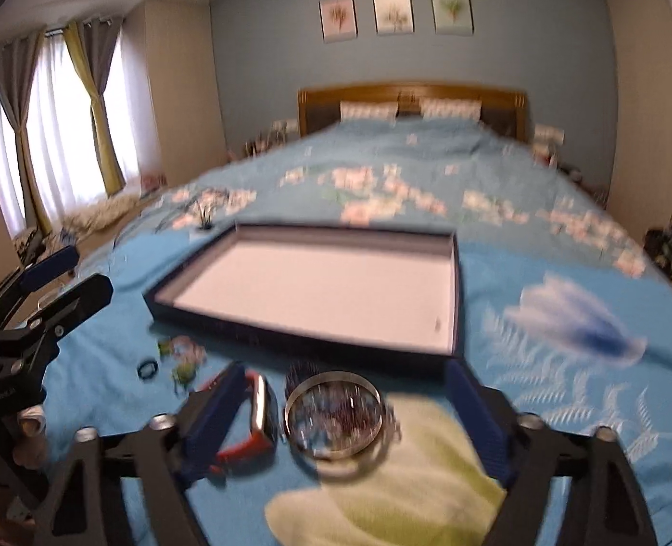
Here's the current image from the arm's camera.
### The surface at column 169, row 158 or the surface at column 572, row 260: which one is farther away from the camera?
surface at column 169, row 158

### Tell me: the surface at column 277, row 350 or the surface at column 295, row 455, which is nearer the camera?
surface at column 295, row 455

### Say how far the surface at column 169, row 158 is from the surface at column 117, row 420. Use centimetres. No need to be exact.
264

